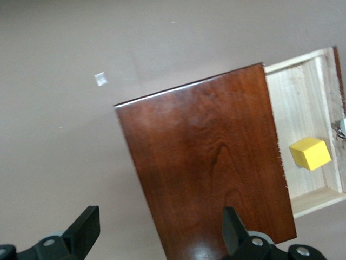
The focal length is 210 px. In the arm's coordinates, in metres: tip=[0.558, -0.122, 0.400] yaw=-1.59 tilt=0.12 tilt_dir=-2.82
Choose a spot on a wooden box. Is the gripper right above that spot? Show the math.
Wooden box: at (206, 162)
Spot straight below the gripper: (164, 145)
Gap right in the picture ≈ 0.073 m
Gap up in the picture ≈ -0.032 m
Picture right, in the arm's axes = (cos(yaw), sin(yaw)) = (cos(-1.59), sin(-1.59)) = (-0.019, -1.000)
Picture up, in the arm's axes = (-sin(yaw), cos(yaw)) = (1.000, -0.019)
Move = gap right × picture right + gap up × picture up = 0.073 × (-0.019, -1.000) + (-0.032) × (1.000, -0.019) = (-0.033, -0.072) m
Target = tip + move = (0.558, -0.122) + (-0.033, -0.072) = (0.525, -0.194) m
Length of the move = √((-0.033)² + (-0.072)²) = 0.079 m
Lined up (within 0.02 m)? 0.079 ≥ 0.02, so no
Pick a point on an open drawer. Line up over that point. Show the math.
Open drawer: at (308, 136)
Spot straight below the gripper: (164, 145)
Gap right in the picture ≈ 0.323 m
Gap up in the picture ≈ -0.013 m, after correcting for the viewing angle (in raw pixels, the point is above the landing spot)
Picture right, in the arm's axes = (cos(yaw), sin(yaw)) = (cos(-1.59), sin(-1.59)) = (-0.019, -1.000)
Picture up, in the arm's axes = (-sin(yaw), cos(yaw)) = (1.000, -0.019)
Move = gap right × picture right + gap up × picture up = 0.323 × (-0.019, -1.000) + (-0.013) × (1.000, -0.019) = (-0.019, -0.323) m
Target = tip + move = (0.558, -0.122) + (-0.019, -0.323) = (0.539, -0.445) m
Length of the move = √((-0.019)² + (-0.323)²) = 0.324 m
Lined up to begin with (within 0.02 m)? 0.324 ≥ 0.02, so no
